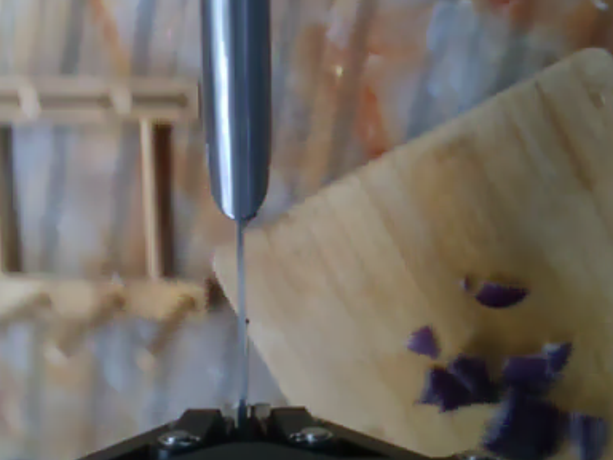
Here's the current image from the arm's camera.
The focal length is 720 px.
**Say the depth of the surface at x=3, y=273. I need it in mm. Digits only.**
424

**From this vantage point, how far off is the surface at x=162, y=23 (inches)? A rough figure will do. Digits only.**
16

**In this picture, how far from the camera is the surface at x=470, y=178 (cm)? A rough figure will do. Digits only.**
39

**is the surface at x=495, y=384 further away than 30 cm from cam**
yes

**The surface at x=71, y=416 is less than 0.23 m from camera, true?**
no

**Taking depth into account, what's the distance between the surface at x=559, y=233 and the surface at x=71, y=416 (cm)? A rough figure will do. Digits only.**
31

